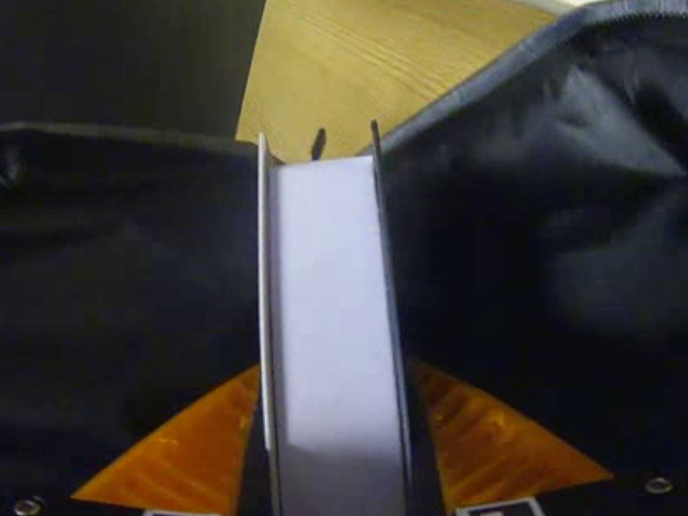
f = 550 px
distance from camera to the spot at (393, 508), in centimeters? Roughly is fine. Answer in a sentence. The z-distance from the camera to the spot at (393, 508) is 11 cm.
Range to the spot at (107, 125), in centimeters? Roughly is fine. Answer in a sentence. Looking through the camera, the spot at (107, 125) is about 48 cm away.
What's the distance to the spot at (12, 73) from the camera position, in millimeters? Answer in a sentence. In this image, the depth of the spot at (12, 73) is roughly 393 mm.
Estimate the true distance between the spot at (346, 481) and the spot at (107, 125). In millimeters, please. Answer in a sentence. The distance from the spot at (346, 481) to the spot at (107, 125) is 479 mm.
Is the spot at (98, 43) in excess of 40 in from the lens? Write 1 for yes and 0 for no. 0
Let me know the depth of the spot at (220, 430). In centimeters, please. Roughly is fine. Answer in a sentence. The spot at (220, 430) appears at a camera distance of 12 cm.
